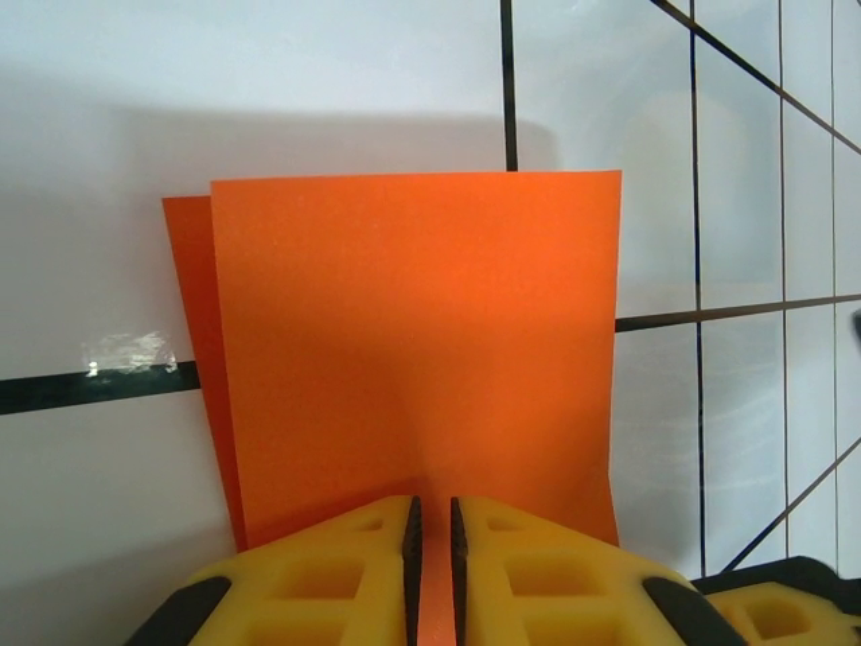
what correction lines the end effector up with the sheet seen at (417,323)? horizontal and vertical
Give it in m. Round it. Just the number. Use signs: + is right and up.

[0.00, 0.03]

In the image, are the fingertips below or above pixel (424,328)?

below

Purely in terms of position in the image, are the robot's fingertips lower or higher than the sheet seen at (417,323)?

lower

